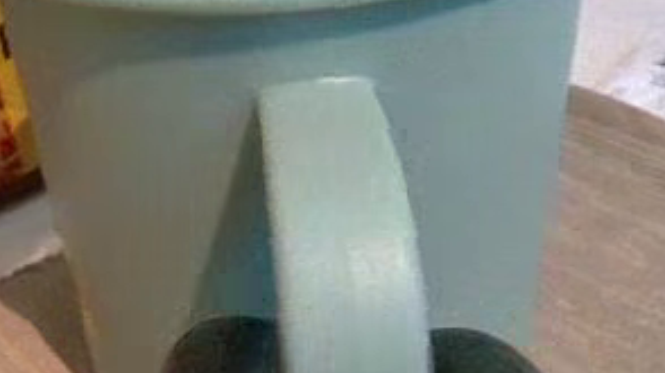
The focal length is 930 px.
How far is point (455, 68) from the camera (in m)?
0.10
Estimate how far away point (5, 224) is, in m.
0.21
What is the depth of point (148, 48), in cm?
9.9
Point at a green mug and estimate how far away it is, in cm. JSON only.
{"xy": [290, 30], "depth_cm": 9.4}
